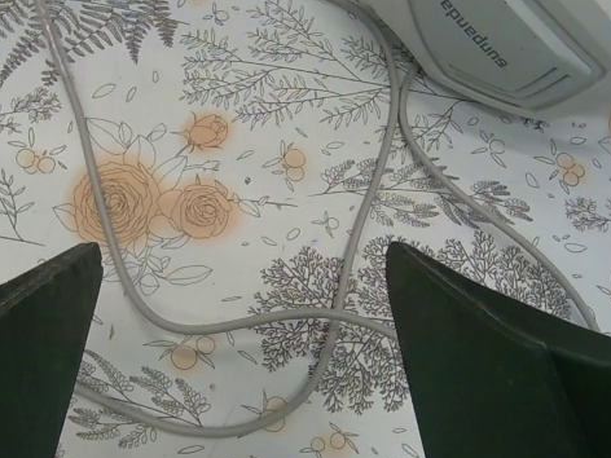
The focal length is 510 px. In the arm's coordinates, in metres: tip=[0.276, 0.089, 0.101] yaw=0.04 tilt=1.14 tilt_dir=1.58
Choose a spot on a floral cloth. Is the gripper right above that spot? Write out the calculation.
Floral cloth: at (236, 93)
Going straight down, the gripper lands at: (231, 282)
Error right in the image ≈ 0.002 m
Error up in the image ≈ 0.094 m
Image right, in the arm's axes = (cos(yaw), sin(yaw)) = (cos(0.04), sin(0.04)) = (0.999, 0.040)
Image up, in the arm's axes = (-sin(yaw), cos(yaw)) = (-0.040, 0.999)
Move = error right * image right + error up * image up = 0.002 * (0.999, 0.040) + 0.094 * (-0.040, 0.999) = (-0.002, 0.094) m
Goal = tip + move = (0.276, 0.089) + (-0.002, 0.094) = (0.274, 0.183) m
Length of the move = sqrt((-0.002)^2 + 0.094^2) = 0.094 m
Lined up (within 0.02 m)? 0.094 >= 0.02, so no
